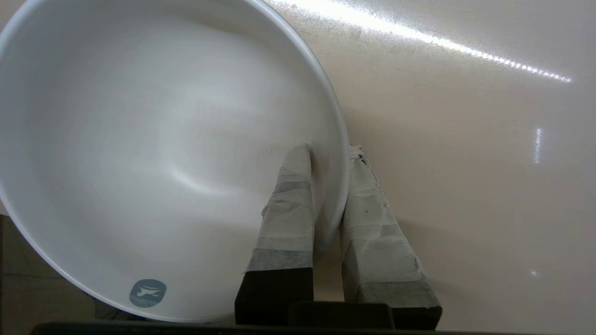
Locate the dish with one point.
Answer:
(163,153)

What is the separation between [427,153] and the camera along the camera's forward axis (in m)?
0.20
